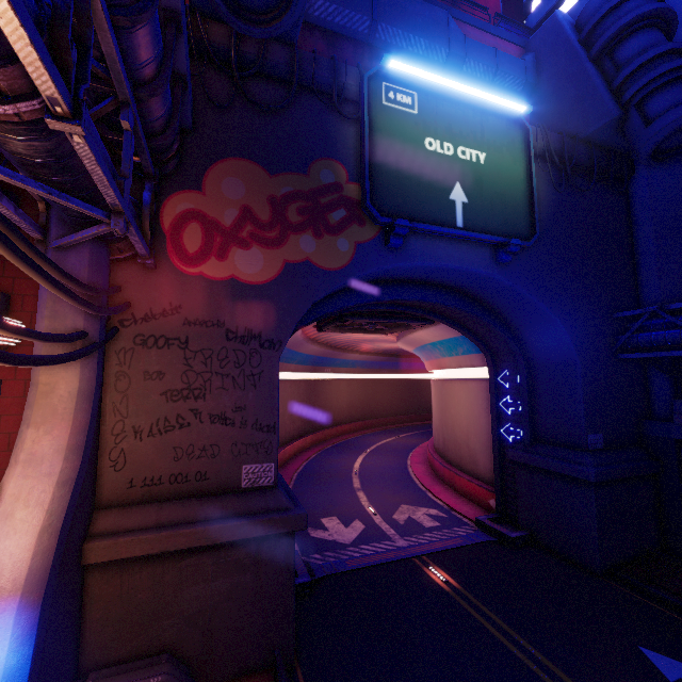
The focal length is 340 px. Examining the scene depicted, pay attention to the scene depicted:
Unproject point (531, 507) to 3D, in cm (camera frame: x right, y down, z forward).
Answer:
(923, 809, 1655)

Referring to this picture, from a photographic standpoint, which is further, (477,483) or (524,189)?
(477,483)

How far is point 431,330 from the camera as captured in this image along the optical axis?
72.8 ft

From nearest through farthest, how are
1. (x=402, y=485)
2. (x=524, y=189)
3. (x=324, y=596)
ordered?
(x=324, y=596) → (x=524, y=189) → (x=402, y=485)

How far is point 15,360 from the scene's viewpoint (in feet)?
14.6

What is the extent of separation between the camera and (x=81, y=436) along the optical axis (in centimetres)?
706

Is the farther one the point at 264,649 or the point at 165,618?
the point at 264,649

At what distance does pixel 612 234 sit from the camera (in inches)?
658

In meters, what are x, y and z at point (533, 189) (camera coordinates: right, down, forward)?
(7.92, -6.25, 14.04)

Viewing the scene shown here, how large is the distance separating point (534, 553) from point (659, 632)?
4.92 m

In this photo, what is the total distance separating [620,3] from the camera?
14812mm

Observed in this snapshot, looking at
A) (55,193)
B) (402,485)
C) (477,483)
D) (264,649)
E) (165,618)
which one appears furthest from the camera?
(402,485)

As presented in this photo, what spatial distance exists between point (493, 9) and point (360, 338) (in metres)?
28.1

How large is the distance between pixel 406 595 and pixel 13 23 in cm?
1617

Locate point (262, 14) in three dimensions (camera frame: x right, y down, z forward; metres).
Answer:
(-2.03, -8.48, 8.85)

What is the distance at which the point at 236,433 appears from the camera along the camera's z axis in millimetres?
9844

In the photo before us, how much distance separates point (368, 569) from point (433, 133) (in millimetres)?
17373

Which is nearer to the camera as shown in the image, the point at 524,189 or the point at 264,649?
the point at 264,649

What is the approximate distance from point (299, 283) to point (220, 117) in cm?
569

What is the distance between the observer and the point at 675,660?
952 centimetres

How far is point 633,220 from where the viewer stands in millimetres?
17250

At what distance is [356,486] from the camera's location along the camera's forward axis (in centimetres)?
2494

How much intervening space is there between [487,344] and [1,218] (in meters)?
19.6
